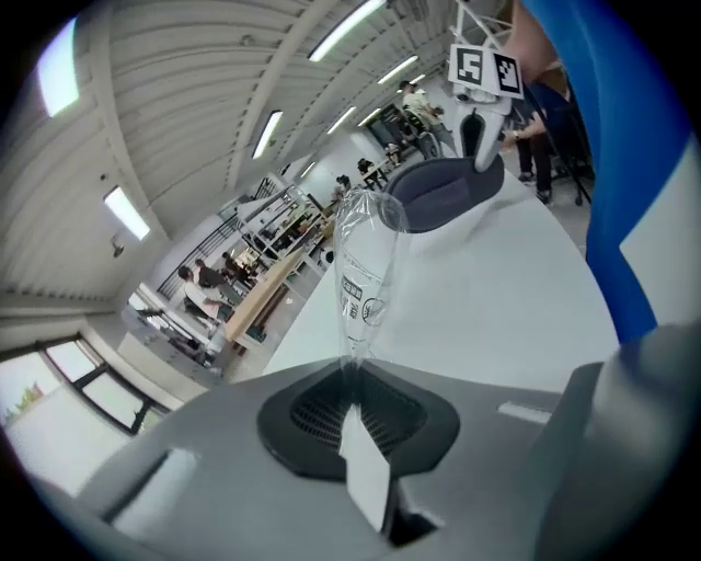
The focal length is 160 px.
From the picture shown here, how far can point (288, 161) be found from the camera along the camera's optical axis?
4085 millimetres

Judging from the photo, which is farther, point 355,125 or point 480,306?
point 355,125

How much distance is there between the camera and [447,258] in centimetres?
25.6

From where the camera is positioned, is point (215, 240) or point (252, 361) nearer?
point (252, 361)

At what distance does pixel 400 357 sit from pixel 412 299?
0.307 feet

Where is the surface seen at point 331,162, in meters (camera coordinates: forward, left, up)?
(5.058, 0.613, 4.007)

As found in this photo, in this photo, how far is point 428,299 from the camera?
227mm

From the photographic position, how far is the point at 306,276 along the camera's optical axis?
344.1 centimetres

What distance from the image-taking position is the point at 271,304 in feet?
11.256

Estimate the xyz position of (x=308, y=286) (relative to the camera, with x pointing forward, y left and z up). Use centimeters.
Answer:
(294.8, 73.8, -15.6)

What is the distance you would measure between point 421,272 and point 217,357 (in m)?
5.007

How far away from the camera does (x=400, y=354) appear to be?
7.75 inches

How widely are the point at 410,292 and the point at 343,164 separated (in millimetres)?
6308

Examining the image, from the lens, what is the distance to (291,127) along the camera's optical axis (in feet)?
9.364

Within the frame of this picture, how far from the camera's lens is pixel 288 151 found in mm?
3854

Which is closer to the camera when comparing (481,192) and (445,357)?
(445,357)

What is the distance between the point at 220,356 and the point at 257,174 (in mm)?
4744

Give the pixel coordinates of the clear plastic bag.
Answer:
(366,274)
